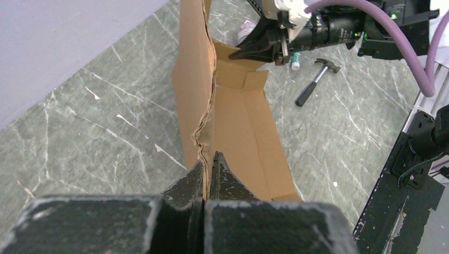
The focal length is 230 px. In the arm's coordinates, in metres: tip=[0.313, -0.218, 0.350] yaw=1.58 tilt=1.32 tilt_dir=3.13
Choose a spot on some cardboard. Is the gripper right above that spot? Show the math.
Cardboard: at (226, 121)
Spot straight below the gripper: (210, 208)
Gap right in the picture ≈ 0.027 m
Gap up in the picture ≈ 0.156 m
Picture right, in the arm's axes = (cos(yaw), sin(yaw)) = (cos(1.58), sin(1.58)) = (-0.009, 1.000)
Picture up, in the arm's axes = (-sin(yaw), cos(yaw)) = (-1.000, -0.009)
Move = gap right × picture right + gap up × picture up = 0.027 × (-0.009, 1.000) + 0.156 × (-1.000, -0.009) = (-0.156, 0.026) m
Goal = tip + move = (0.313, -0.218) + (-0.156, 0.026) = (0.157, -0.192) m
Length of the move = √((-0.156)² + 0.026²) = 0.158 m
Lined up (within 0.02 m)? 0.158 ≥ 0.02, so no
